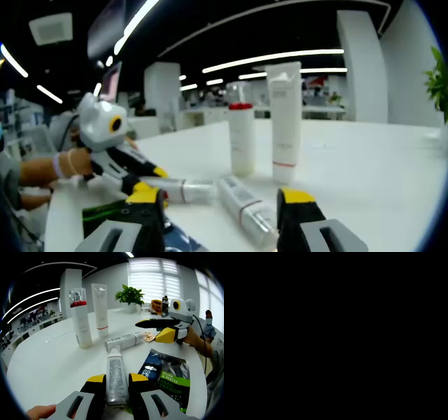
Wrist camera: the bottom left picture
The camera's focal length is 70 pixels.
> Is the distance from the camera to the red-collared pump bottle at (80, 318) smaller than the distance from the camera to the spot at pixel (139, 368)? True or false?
False
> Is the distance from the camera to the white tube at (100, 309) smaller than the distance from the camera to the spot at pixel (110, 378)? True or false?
False
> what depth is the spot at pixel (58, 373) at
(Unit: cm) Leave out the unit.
11.4
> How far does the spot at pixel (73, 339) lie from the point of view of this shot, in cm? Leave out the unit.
25.5
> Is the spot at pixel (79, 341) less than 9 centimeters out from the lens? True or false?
False
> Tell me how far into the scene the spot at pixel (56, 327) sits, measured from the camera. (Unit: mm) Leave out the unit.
452
